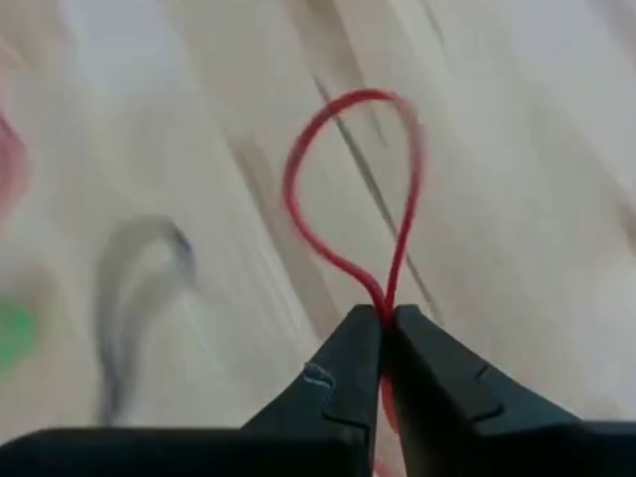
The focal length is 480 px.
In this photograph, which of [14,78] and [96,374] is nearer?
[96,374]

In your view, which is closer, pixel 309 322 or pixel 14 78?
pixel 309 322

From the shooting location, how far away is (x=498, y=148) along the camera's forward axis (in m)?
0.189

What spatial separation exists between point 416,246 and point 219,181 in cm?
8.4

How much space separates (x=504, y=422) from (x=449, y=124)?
15.6 cm

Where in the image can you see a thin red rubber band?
[355,190]

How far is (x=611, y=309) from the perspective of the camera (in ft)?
0.570

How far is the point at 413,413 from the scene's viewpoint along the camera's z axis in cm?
8.1

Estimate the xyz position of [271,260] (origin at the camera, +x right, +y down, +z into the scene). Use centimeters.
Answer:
(-1.8, 0.9, 19.3)

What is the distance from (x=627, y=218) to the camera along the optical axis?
178mm

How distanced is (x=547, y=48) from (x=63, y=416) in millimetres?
243

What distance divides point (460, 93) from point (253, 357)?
0.134 meters

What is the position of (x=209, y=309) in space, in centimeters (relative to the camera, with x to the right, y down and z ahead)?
(-4.2, 2.8, 19.3)

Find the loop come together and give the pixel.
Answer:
(389,304)

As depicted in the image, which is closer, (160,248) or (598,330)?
(598,330)

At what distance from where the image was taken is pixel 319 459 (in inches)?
1.34

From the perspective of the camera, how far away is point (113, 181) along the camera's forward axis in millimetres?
207

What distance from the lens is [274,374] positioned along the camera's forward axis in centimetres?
18.5

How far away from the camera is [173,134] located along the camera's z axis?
20.8cm
